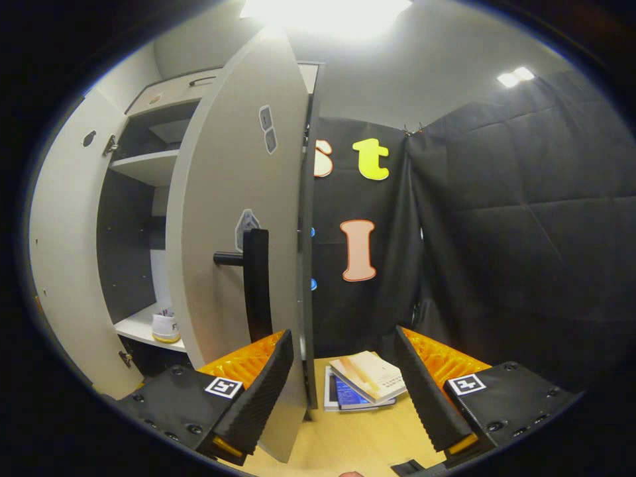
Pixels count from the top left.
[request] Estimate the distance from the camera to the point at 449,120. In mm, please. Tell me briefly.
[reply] 698 mm, roughly.
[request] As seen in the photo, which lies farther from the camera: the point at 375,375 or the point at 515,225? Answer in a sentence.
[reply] It would be the point at 375,375.
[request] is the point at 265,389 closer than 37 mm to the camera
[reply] no
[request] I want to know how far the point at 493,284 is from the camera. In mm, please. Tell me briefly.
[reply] 512 mm from the camera.
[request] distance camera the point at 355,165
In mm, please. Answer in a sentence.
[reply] It's 997 mm away.
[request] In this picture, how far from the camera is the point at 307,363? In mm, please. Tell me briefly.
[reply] 329 mm.
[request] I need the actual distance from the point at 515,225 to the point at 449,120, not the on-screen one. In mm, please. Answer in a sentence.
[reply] I'd say 656 mm.
